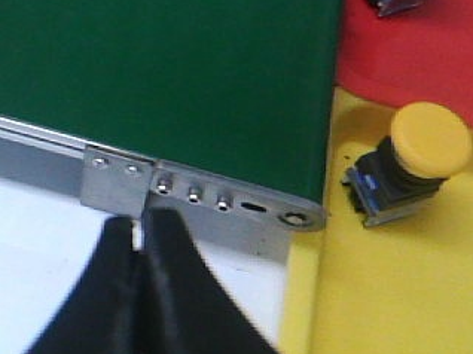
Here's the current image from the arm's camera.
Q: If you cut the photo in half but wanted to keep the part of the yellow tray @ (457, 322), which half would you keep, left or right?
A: right
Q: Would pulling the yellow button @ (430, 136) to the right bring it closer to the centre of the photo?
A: no
